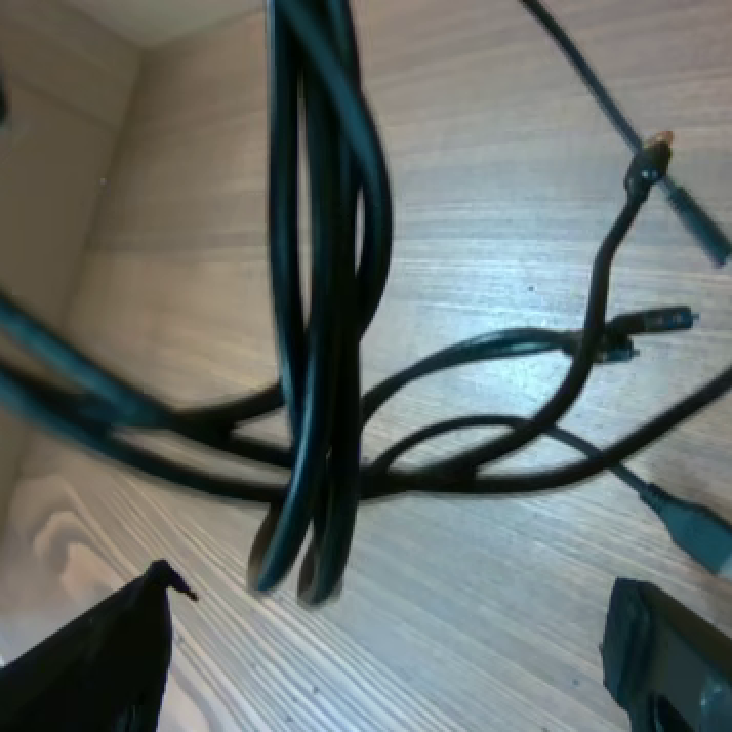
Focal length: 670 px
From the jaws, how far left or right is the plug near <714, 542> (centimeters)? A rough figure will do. right: 14 centimeters
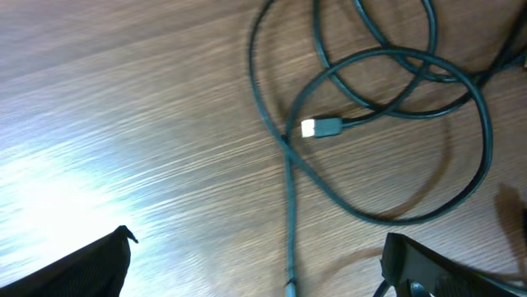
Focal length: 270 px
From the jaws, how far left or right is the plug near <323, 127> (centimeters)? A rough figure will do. right: 4 centimeters
